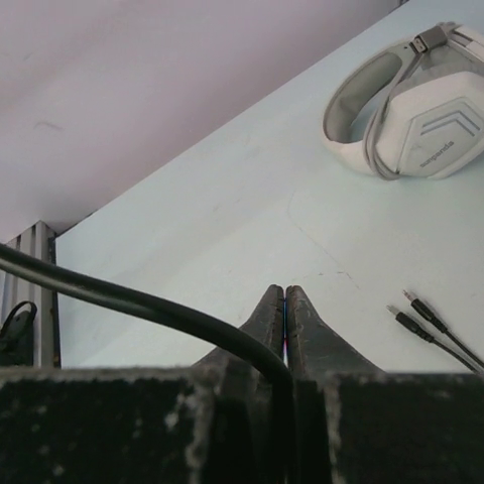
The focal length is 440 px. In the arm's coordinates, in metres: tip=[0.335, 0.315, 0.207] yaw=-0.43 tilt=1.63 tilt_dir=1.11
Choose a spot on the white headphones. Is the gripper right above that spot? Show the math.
White headphones: pixel (453, 101)
Where the gripper would land: (405, 462)
Gap right in the image ≈ 0.104 m
Gap up in the image ≈ 0.235 m
Image right, in the arm's axes = (cos(yaw), sin(yaw)) = (cos(-0.43), sin(-0.43)) = (0.909, -0.417)
Image up, in the arm's axes = (-sin(yaw), cos(yaw)) = (0.417, 0.909)
Move = gap right × image right + gap up × image up = 0.104 × (0.909, -0.417) + 0.235 × (0.417, 0.909) = (0.193, 0.170) m
New position = tip + move = (0.335, 0.315) + (0.193, 0.170) = (0.528, 0.485) m
Distance to move = √(0.193² + 0.170²) = 0.257 m
Lined up (within 0.02 m)? 0.257 ≥ 0.02, so no
